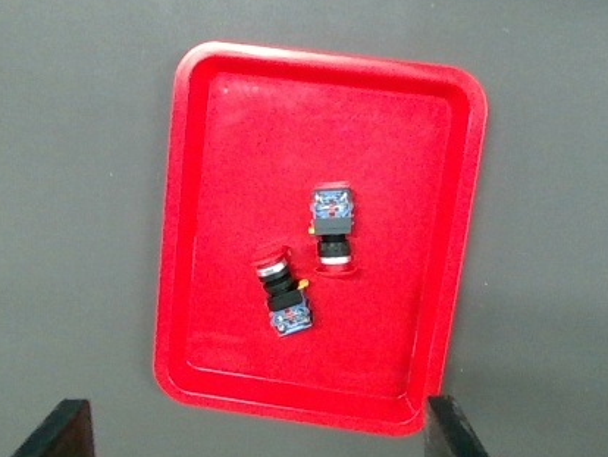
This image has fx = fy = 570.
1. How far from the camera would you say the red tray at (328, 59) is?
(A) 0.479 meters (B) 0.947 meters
A
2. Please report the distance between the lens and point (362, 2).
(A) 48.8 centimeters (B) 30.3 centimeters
A
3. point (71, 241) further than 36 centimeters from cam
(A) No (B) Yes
B
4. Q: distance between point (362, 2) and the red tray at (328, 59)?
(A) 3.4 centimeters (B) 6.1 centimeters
B
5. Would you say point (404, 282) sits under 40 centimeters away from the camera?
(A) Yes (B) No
B
